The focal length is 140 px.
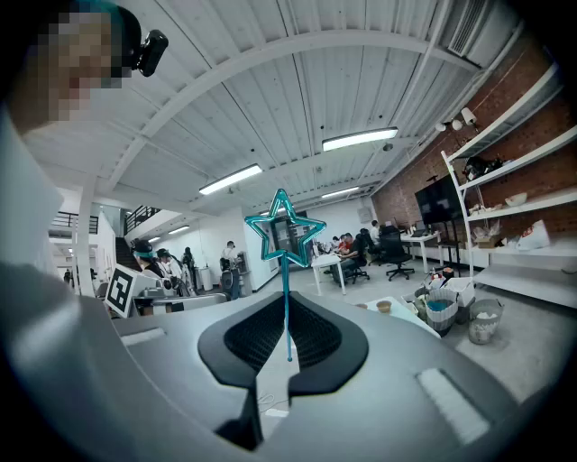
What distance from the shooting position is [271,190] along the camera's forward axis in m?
3.83

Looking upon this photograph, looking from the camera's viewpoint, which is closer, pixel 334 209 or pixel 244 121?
pixel 244 121

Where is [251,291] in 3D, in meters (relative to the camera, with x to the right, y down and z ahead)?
(-1.127, 1.959, 3.866)

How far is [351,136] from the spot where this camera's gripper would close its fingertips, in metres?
2.09

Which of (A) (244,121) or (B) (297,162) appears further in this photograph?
(B) (297,162)

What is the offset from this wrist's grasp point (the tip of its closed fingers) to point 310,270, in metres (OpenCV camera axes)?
(0.852, 1.628, 5.008)

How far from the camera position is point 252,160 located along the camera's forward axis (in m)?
2.27

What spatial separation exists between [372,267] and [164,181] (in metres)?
5.43

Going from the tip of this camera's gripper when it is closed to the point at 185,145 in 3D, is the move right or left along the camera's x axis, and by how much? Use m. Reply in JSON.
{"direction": "left", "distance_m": 1.452}

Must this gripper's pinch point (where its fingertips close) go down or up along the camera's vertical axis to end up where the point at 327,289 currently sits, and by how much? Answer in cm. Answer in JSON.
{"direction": "down", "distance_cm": 141.3}

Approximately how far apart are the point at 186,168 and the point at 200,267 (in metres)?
3.72

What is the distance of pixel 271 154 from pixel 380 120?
6.280 feet

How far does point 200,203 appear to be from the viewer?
3.09 meters

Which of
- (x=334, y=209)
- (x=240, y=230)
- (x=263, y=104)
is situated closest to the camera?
(x=263, y=104)

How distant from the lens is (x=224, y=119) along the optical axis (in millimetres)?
1314

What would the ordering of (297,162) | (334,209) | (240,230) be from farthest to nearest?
(334,209) → (240,230) → (297,162)

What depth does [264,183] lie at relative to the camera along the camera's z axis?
329.1 centimetres

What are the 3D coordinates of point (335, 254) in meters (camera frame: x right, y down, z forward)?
(1.146, 0.681, 3.185)

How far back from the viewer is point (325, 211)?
4.94 metres

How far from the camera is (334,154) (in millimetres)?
2392

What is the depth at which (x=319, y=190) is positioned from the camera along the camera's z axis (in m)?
4.33

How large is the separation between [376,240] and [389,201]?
1.51 metres

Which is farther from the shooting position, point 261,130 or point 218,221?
point 218,221

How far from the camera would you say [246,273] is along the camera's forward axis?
152.55 inches

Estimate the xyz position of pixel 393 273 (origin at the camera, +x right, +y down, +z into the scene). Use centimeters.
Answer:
(219.4, 98.3, 236.2)

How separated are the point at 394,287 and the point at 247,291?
12.046ft

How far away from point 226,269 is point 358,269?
3601 millimetres
